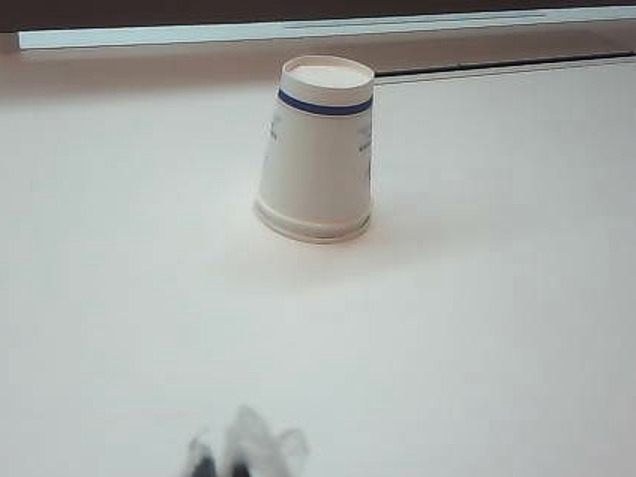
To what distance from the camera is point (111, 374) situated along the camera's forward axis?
1.006 feet

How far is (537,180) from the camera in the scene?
514 mm

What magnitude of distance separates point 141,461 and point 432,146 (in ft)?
1.176

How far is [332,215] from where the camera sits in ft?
1.351

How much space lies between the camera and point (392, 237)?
426 millimetres

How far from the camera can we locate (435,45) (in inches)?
30.36

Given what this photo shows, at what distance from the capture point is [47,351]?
0.314 metres

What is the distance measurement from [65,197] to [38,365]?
150mm

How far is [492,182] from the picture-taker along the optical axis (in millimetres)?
504

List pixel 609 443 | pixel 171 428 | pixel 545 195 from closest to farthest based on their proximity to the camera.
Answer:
pixel 171 428
pixel 609 443
pixel 545 195

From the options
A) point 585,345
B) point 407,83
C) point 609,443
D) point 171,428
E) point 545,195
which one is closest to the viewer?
point 171,428

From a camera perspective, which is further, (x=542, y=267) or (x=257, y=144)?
(x=257, y=144)

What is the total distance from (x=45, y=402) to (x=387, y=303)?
17.8 cm

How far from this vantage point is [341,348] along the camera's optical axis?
1.107 ft

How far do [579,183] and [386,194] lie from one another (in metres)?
0.153

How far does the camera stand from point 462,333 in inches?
14.08

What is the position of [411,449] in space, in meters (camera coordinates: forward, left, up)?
(0.291, -0.039, -0.088)

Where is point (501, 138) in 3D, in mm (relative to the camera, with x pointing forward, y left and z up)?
(572, -153, 83)

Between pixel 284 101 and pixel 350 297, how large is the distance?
0.116m

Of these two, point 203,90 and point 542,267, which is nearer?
point 542,267

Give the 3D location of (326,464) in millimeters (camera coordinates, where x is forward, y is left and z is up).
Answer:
(280, -3, -91)

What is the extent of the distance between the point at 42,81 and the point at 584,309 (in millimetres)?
462

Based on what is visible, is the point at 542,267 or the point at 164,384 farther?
the point at 542,267
